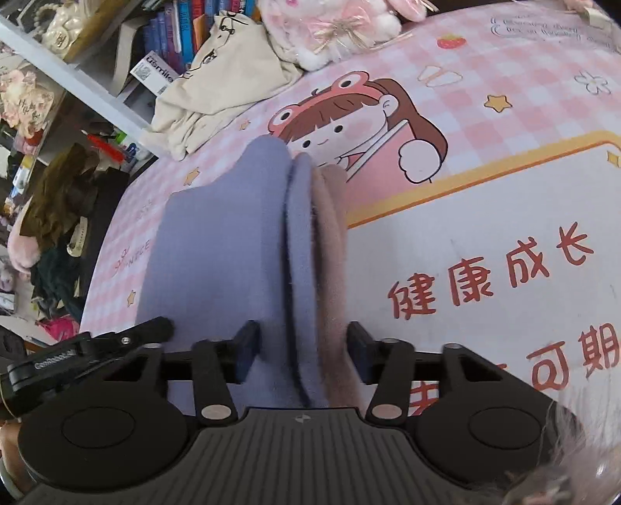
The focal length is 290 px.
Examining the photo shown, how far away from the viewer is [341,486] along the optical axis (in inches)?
1.45

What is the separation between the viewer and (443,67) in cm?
22.6

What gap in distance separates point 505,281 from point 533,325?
0.031 meters

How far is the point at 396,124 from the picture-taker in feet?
0.747

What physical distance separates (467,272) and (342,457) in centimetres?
14.2

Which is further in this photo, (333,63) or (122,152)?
(122,152)

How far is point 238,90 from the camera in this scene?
1.285ft

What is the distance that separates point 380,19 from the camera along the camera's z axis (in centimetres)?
26.7

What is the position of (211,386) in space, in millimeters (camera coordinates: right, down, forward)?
(-23, 33, 67)

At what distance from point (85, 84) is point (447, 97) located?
612 mm

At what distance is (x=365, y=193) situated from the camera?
21.5cm

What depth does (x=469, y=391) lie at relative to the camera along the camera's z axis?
5.7 cm

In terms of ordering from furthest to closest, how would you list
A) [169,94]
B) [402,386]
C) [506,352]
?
[169,94] > [506,352] > [402,386]

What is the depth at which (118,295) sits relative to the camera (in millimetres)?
398

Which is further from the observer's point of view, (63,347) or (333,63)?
(333,63)

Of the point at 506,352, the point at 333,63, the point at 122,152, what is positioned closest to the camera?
the point at 506,352

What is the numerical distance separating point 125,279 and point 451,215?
44.5 cm

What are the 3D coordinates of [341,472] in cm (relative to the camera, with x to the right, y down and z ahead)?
(0.7, 3.7, 4.0)

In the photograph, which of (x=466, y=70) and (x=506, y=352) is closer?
(x=506, y=352)

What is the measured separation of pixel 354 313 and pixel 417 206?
85mm

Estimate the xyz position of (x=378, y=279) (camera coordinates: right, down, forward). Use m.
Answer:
(0.050, 0.013, 0.180)

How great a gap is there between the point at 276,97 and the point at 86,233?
1.818 ft

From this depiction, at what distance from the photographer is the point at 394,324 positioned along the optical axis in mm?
162
